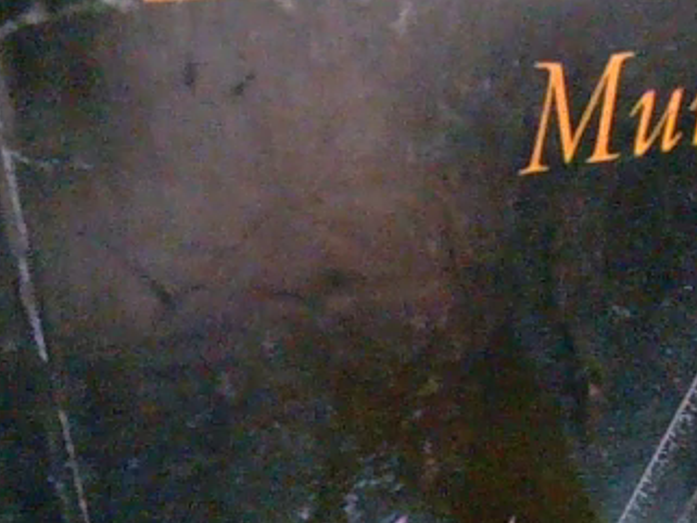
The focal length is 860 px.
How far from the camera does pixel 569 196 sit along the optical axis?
0.070 metres

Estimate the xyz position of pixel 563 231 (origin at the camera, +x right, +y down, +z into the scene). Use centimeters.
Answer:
(1.7, -0.2, 7.0)

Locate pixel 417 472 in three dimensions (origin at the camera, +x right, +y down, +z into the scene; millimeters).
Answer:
(6, 18, 71)

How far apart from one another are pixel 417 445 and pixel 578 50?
0.033 metres

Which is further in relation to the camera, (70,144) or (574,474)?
(574,474)

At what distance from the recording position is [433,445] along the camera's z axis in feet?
0.232

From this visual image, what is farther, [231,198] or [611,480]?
[611,480]

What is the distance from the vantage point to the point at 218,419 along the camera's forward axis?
0.204 ft

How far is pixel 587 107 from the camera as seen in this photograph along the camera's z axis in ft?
0.223

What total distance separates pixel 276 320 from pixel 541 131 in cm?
2.5

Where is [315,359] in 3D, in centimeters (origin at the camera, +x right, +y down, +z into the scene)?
(-0.2, 0.7, 6.4)

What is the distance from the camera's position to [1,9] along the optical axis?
0.163 ft

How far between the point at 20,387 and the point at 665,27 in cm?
5.5

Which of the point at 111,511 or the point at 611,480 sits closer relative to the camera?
the point at 111,511

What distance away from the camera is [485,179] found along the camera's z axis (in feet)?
0.217

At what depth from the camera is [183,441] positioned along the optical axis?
6.1 cm

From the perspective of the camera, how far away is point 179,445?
2.42 inches

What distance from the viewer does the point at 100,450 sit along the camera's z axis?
0.193 feet
